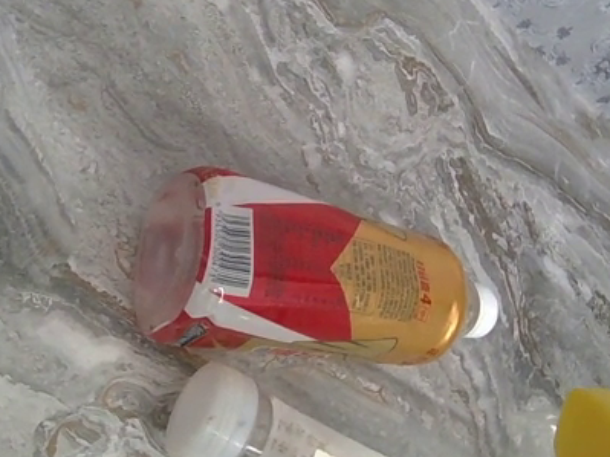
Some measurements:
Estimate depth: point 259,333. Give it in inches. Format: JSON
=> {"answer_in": 9.0}
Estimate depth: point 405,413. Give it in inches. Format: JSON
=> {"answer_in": 12.9}
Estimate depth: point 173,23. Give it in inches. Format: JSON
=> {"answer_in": 12.1}
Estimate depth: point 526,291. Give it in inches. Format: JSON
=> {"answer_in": 16.5}
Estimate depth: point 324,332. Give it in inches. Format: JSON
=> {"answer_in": 9.5}
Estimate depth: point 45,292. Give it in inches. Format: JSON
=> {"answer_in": 9.2}
